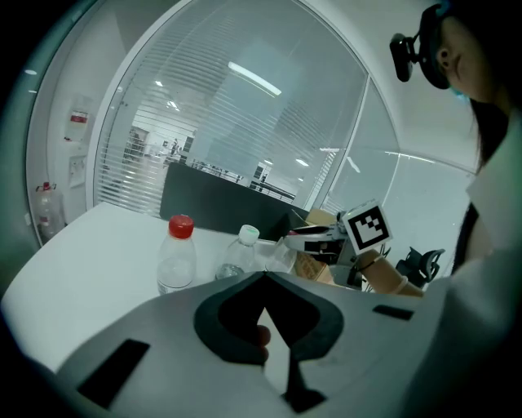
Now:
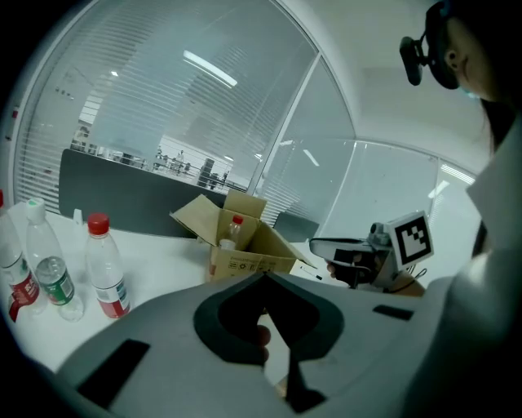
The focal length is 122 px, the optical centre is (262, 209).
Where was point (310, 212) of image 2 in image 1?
hidden
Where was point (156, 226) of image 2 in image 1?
hidden
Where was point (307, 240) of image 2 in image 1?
hidden
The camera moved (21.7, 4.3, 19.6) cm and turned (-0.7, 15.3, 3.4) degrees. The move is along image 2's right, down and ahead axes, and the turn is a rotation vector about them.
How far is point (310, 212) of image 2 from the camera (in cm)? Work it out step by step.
Match in image 1: hidden, so can't triangulate
Depth by eye ≈ 120.6 cm
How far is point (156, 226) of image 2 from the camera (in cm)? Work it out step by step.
Match in image 1: hidden, so can't triangulate
Depth by eye ≈ 40.5 cm
